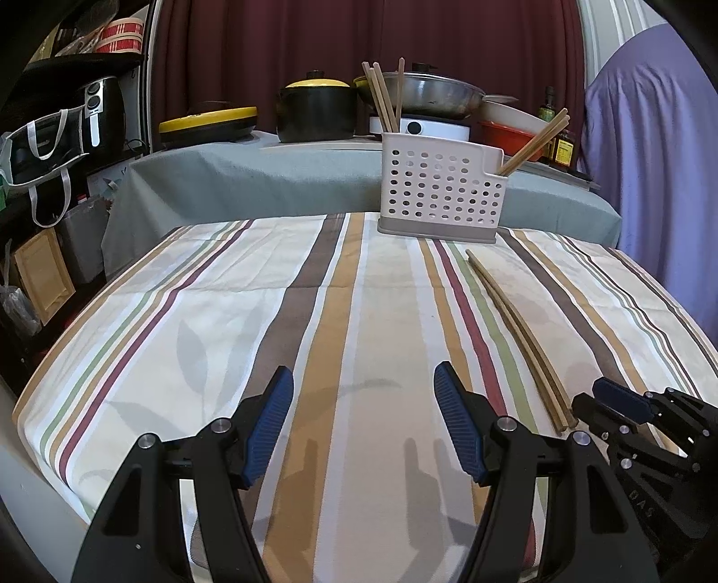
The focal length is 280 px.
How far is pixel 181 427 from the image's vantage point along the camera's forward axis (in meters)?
0.133

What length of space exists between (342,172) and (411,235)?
0.220 m

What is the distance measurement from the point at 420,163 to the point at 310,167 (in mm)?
261

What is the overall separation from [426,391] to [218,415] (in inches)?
5.33

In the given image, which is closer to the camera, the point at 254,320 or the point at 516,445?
the point at 516,445

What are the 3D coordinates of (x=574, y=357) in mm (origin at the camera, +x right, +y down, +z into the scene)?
(188, 50, 187)

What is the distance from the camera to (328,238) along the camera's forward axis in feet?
1.217

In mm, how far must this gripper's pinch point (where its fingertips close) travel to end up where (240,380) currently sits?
94

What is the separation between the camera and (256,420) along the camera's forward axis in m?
0.078

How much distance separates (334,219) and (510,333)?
12.68 inches

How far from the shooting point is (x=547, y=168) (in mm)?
519

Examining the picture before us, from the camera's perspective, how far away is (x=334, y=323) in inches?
8.77

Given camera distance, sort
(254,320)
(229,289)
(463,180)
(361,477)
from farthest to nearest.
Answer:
(463,180)
(229,289)
(254,320)
(361,477)

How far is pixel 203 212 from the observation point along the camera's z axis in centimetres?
54.0

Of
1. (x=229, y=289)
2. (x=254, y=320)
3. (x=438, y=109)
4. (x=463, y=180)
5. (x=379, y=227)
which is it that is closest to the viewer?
(x=254, y=320)

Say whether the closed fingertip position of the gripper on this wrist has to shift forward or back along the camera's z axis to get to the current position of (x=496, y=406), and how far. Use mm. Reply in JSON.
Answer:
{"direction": "forward", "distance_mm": 25}

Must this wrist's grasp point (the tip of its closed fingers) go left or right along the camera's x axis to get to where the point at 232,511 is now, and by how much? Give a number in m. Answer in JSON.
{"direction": "left", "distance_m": 0.029}

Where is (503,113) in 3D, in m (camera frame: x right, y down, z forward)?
(0.342, -0.457, 0.487)

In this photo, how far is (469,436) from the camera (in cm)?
7.6

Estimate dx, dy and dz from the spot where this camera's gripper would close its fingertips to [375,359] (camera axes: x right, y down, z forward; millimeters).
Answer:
(9, 6, 61)

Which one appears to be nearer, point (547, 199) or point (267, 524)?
point (267, 524)

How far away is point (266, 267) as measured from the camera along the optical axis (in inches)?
11.76

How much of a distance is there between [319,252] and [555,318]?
28.3cm

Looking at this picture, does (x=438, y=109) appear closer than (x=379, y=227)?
No

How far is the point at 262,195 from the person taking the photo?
0.508 meters

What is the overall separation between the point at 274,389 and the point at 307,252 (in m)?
0.255

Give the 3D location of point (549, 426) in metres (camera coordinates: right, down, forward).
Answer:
(0.125, 0.084, 0.138)
